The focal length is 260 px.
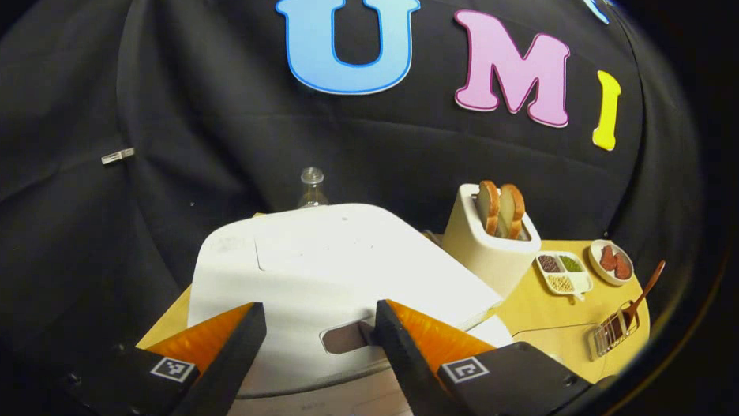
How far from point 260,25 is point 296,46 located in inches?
4.54

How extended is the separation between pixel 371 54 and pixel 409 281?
0.50 meters

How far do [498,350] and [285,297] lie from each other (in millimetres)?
162

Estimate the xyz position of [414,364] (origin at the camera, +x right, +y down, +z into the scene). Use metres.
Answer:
(0.022, 0.073, 0.085)

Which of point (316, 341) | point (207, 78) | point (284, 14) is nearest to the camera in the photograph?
point (316, 341)

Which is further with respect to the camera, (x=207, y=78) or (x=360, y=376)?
(x=207, y=78)

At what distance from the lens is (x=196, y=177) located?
57.2 centimetres

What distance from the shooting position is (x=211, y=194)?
2.010ft

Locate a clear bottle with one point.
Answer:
(310, 186)

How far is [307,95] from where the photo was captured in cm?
49.6

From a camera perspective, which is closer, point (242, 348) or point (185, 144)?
point (242, 348)

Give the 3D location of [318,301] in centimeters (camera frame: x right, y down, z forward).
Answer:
(-3.7, 8.4, 18.4)

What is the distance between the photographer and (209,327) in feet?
0.32

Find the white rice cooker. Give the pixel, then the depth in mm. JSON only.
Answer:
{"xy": [324, 264], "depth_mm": 223}

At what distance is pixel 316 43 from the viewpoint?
0.43 meters

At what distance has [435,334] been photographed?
0.362ft

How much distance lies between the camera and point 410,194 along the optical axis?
630 mm

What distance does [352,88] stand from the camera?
488 millimetres

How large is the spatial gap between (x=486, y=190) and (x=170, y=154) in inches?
29.80
